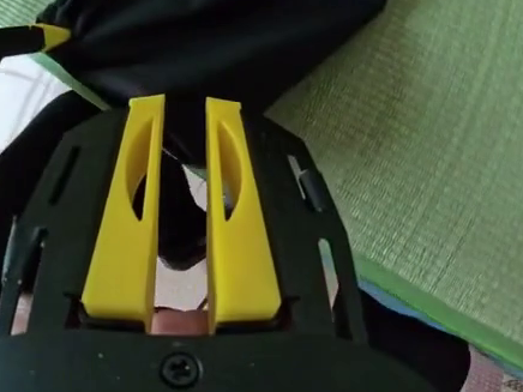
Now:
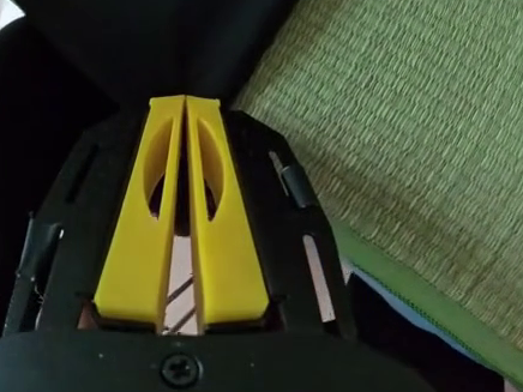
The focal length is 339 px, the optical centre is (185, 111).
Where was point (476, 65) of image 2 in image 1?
[432, 147]
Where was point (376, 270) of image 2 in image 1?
[372, 277]
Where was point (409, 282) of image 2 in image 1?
[395, 283]
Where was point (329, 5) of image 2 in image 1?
[339, 111]
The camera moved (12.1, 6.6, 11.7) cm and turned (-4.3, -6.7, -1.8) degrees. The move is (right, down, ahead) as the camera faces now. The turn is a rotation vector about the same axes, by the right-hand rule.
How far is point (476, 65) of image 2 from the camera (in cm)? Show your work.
In image 1: (432, 147)
Lens distortion: too large to triangulate
Estimated depth ≈ 20.5 cm
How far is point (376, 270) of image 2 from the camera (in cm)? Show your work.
In image 1: (372, 277)
Lens distortion: too large to triangulate
Estimated depth ≈ 22.7 cm
